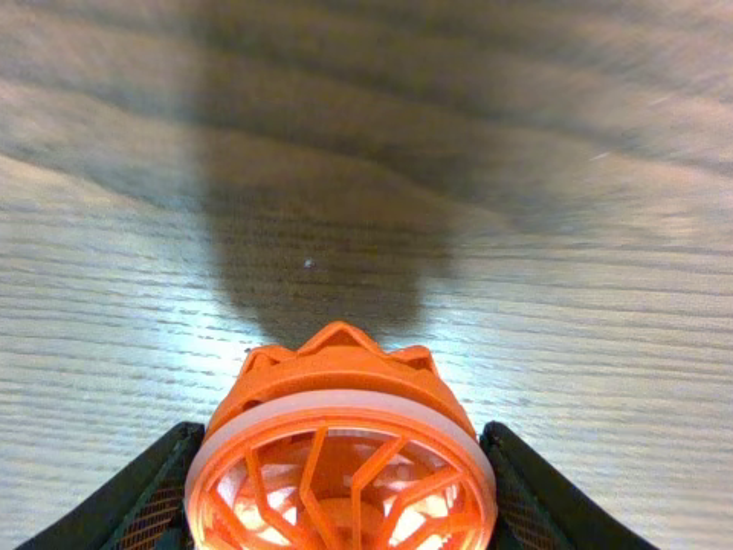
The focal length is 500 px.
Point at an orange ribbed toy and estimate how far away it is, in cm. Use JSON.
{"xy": [339, 463], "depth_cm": 7.7}
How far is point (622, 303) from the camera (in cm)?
12.3
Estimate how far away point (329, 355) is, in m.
0.087
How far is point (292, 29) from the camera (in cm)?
10.2
